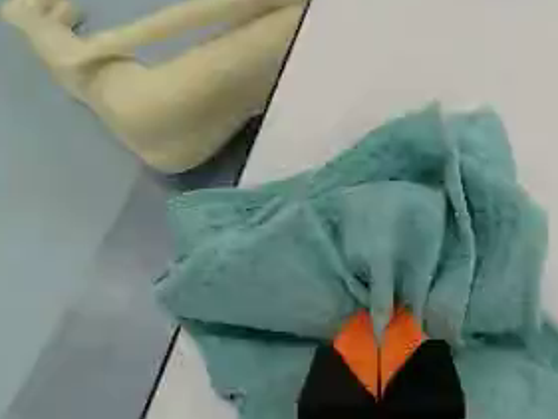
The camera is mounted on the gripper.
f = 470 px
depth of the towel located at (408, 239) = 150 mm
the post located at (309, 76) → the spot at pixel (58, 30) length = no post visible
